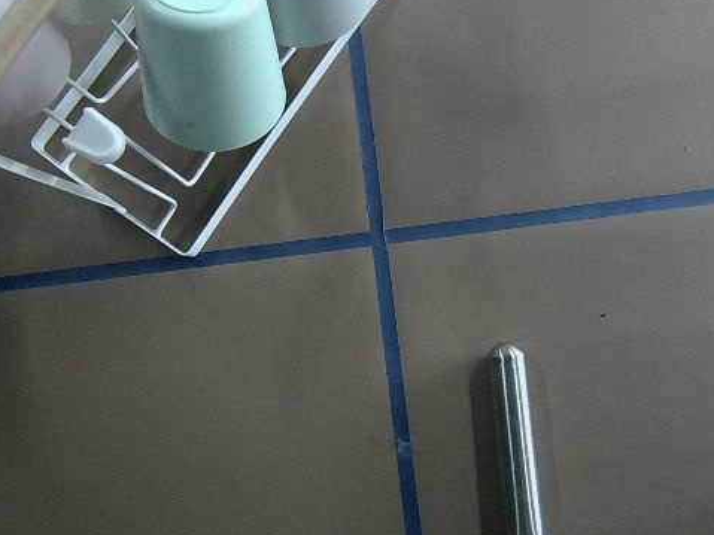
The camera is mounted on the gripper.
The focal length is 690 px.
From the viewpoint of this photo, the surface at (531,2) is 45 cm away.
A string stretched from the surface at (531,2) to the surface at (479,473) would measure 31 cm.
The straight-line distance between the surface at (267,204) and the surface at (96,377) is 16 cm.
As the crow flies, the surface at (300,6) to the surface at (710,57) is 28 cm.
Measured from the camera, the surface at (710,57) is 44 cm away.
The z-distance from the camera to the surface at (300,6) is 35 cm.
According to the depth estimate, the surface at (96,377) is 46 cm from the camera.
